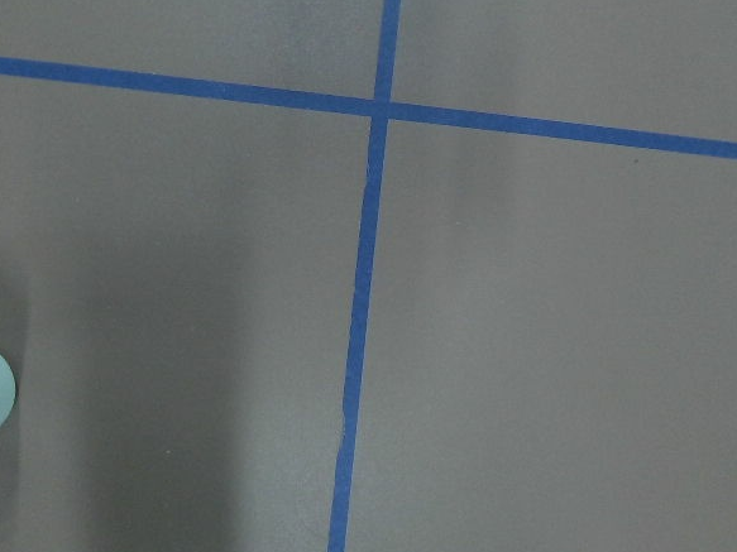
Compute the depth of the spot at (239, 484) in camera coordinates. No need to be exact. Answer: 0.34 m
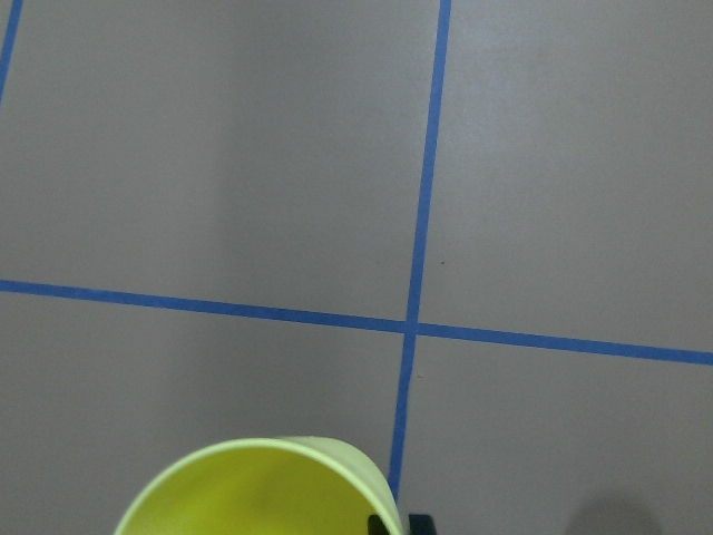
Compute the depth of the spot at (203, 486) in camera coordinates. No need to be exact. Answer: 0.17 m
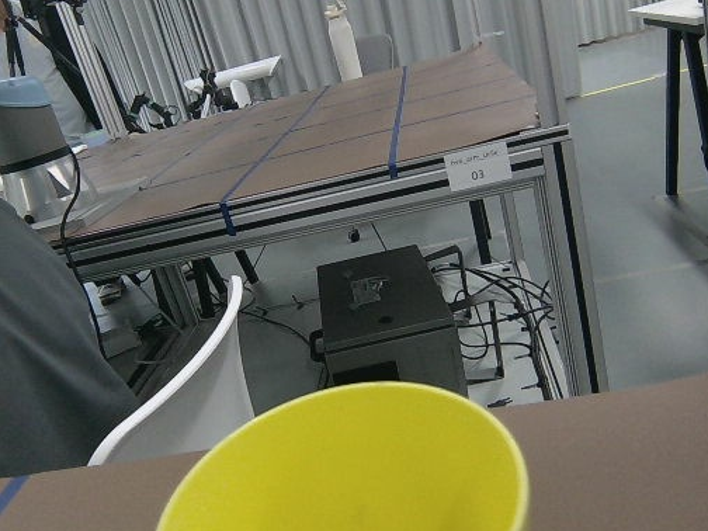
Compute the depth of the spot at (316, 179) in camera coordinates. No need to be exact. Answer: 0.91 m
